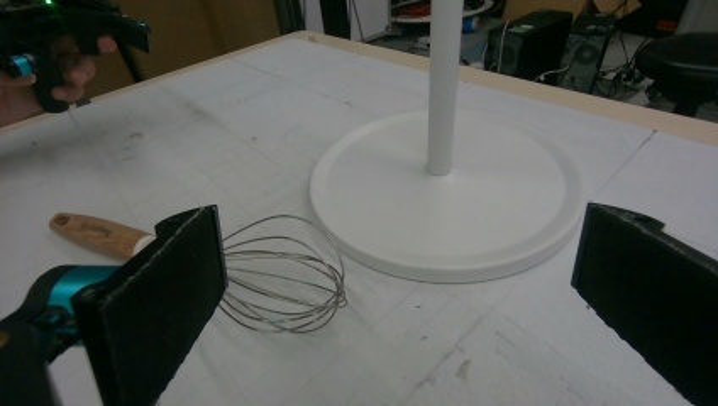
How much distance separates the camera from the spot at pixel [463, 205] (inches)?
Approx. 10.1 in.
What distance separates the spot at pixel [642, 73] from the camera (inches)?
Approx. 39.0 in.
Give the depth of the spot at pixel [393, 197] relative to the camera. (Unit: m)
Approx. 0.273 m.
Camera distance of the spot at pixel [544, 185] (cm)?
Approx. 26.4 cm.
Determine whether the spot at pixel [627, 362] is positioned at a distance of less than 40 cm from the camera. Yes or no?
Yes.
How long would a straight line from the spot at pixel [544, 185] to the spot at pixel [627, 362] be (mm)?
Approx. 127 mm.
